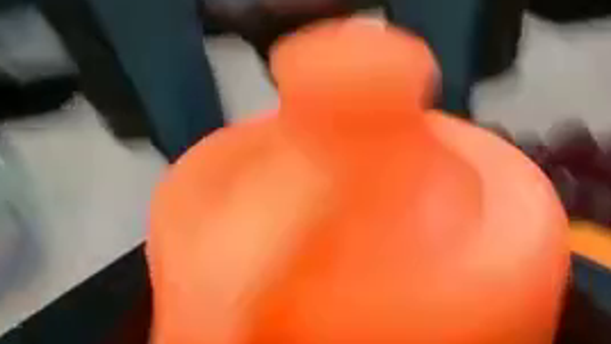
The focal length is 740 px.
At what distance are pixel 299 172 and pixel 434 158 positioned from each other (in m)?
0.015

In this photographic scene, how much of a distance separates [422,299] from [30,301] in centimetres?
30.3

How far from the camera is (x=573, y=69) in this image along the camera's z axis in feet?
1.394

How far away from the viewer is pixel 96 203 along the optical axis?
0.376m

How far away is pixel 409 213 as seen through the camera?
7.8 cm

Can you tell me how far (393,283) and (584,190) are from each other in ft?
0.895

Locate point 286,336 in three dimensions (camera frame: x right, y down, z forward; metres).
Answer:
(-0.002, 0.016, 0.074)

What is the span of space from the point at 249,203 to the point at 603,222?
27.5 cm

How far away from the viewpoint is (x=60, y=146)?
404 millimetres

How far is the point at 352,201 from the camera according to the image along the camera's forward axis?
0.077 meters

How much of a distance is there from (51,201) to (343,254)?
1.090ft

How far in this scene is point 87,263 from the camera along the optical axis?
0.354 m

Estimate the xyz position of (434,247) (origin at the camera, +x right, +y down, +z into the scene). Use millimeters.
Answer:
(13, 8, 77)

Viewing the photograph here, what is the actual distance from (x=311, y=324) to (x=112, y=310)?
22 mm

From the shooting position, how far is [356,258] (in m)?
0.076

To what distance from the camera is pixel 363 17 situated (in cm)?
17.2

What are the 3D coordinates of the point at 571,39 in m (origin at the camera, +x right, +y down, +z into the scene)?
(0.157, -0.079, 0.442)

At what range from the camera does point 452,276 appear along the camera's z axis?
76 millimetres
